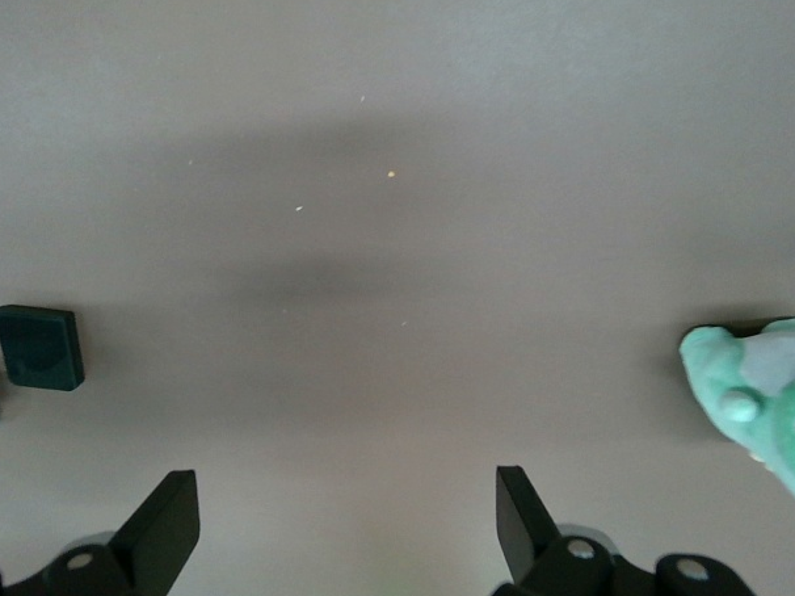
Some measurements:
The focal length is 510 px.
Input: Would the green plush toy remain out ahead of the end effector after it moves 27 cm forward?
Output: no
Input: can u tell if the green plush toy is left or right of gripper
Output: right
